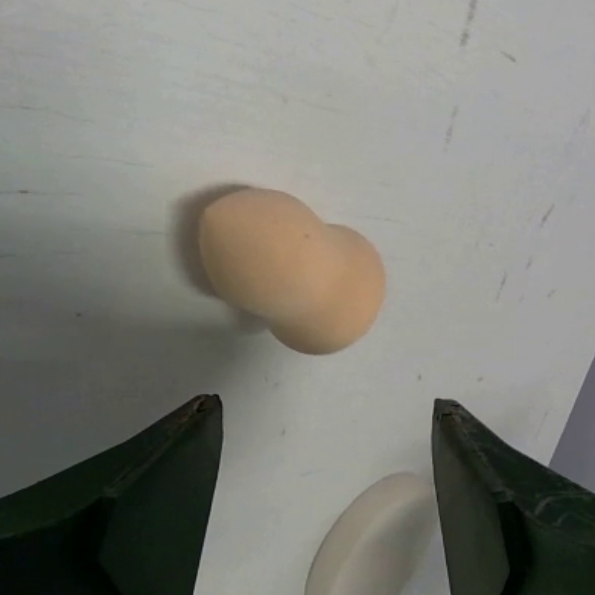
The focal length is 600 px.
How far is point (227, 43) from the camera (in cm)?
14.5
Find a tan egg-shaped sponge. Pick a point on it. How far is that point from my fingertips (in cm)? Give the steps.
Where the fingertips would meet: pixel (324, 409), depth ≈ 14.9 cm
Tan egg-shaped sponge: pixel (305, 274), depth ≈ 15.2 cm
Forward = object depth − fingertip depth = 15.2 − 14.9 = 0.3 cm
Right of the fingertips ≈ -0.5 cm
Down from the fingertips ≈ -3.4 cm
Distance = √(forward² + right² + down²) = √(0.3² + (-0.5)² + (-3.4)²) = 3.4 cm
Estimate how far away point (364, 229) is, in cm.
21.0
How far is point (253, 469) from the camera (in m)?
0.22
